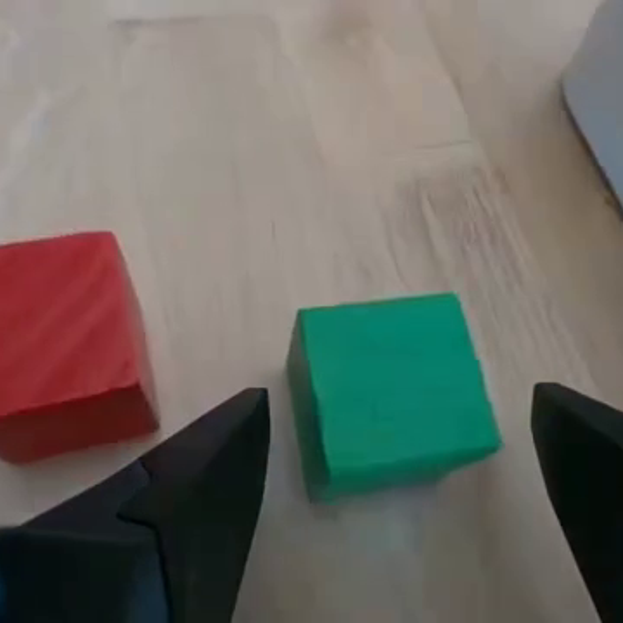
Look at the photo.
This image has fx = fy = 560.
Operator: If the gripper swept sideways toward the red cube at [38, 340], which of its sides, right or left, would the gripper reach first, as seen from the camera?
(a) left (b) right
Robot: (b)
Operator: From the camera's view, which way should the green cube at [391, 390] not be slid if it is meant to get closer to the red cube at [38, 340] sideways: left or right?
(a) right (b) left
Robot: (a)
